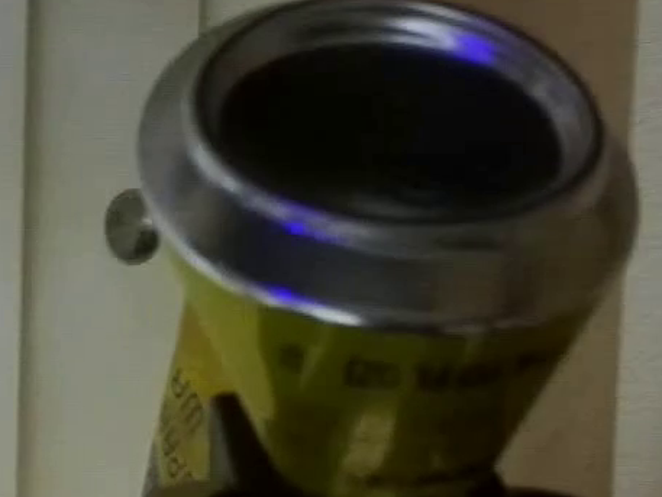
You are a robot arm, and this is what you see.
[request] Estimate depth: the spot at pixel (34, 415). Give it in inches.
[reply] 31.4 inches
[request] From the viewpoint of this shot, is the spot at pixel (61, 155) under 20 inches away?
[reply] No
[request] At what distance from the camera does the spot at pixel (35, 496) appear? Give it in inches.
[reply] 31.9 inches
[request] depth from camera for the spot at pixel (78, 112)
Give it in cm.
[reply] 81.1 centimeters
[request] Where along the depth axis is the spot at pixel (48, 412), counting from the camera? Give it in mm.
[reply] 812 millimeters
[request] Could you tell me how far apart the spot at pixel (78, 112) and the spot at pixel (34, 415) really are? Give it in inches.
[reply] 9.4 inches
